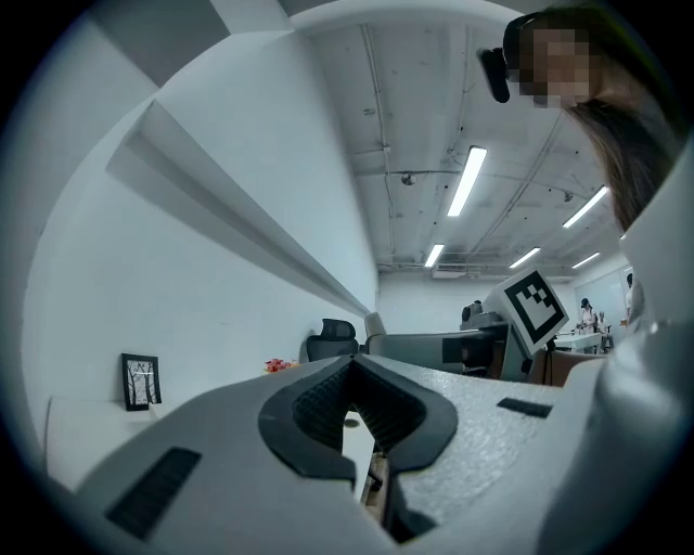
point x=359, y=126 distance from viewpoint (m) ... 1.39
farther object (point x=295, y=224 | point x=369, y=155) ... point x=369, y=155
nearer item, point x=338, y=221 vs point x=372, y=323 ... point x=372, y=323
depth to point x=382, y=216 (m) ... 2.79
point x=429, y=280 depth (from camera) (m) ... 4.62
